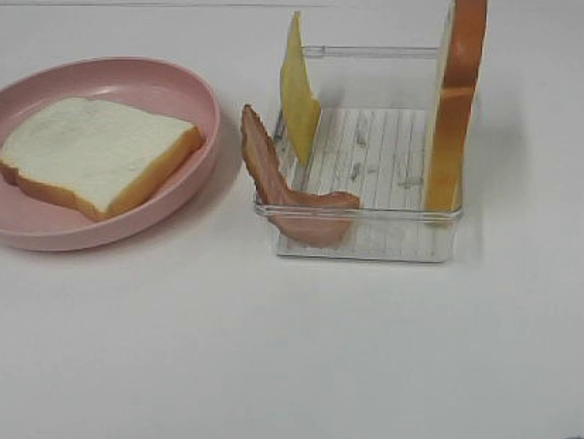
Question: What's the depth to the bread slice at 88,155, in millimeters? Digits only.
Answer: 517

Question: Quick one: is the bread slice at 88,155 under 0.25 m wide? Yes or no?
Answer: Yes

